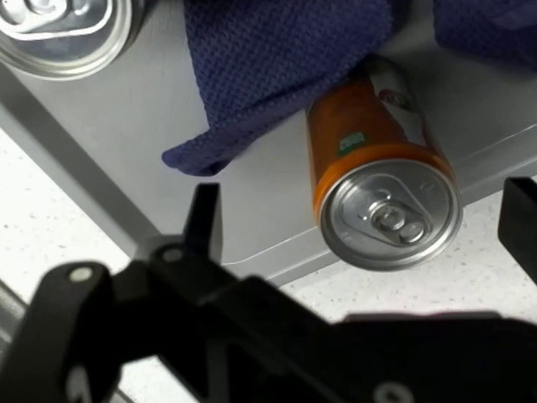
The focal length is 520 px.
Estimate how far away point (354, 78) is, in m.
0.25
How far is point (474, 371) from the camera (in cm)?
8.1
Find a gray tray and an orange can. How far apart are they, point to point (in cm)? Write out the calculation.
Gray tray: at (513, 124), depth ≈ 29.3 cm
Orange can: at (387, 204), depth ≈ 19.5 cm
Offset across the image ≈ 10.0 cm
Depth offset = 29.3 − 19.5 = 9.8 cm
Total distance = √(offset across the image² + depth offset²) = √(10.0² + 9.8²) = 14.0 cm
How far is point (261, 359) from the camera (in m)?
0.08
